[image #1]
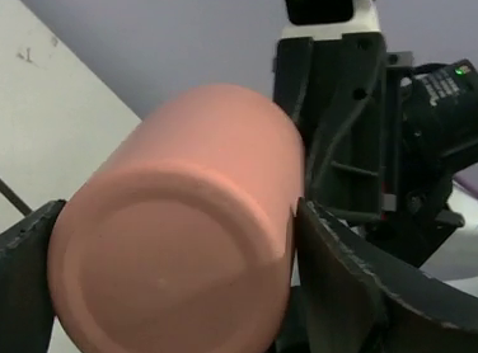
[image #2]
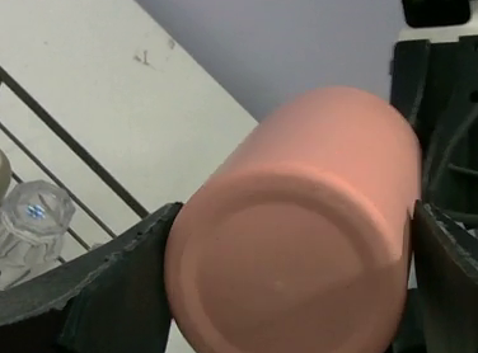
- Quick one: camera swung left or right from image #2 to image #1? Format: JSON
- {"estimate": "right"}
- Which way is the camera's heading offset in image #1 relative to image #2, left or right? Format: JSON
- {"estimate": "right"}
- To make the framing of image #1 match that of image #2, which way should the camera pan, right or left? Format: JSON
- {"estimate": "left"}
